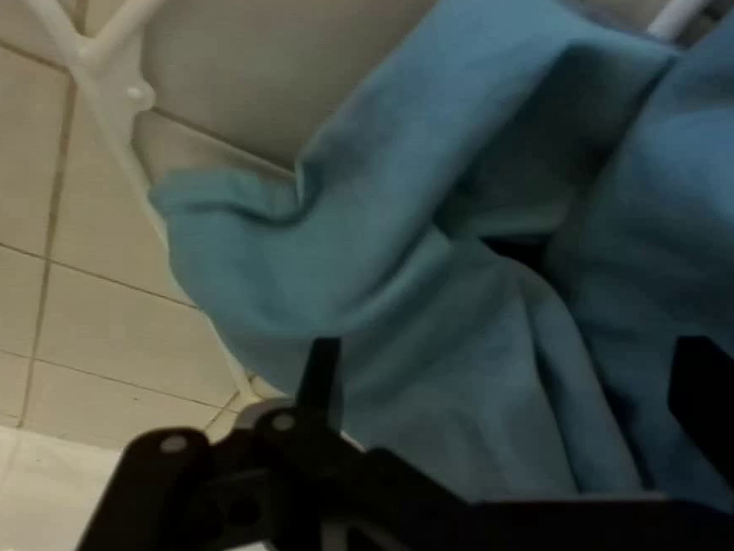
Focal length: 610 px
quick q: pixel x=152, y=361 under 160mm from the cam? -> No
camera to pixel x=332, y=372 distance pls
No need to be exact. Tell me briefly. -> It's about 137mm away.
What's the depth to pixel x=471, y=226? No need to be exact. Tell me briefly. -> Approximately 195mm.
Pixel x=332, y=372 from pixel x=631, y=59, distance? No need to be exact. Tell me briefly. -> They're about 108mm apart.
